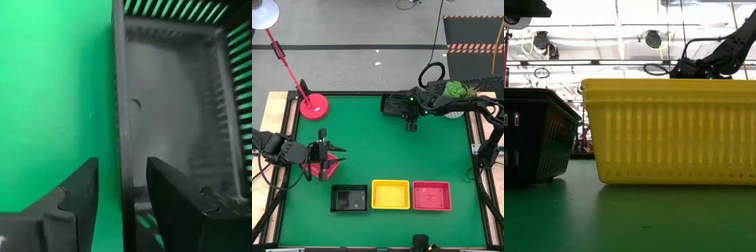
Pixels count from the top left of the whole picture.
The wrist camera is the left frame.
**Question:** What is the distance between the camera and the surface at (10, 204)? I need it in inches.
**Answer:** 4.6 inches from the camera.

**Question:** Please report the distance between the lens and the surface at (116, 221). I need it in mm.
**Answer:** 133 millimeters, roughly.

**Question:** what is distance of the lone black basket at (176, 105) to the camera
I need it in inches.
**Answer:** 6.3 inches from the camera.

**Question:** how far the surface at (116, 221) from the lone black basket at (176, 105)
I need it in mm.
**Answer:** The distance is about 86 millimeters.

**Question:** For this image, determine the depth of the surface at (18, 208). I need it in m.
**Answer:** Maybe 0.118 meters.

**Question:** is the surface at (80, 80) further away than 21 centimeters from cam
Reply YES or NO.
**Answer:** NO.

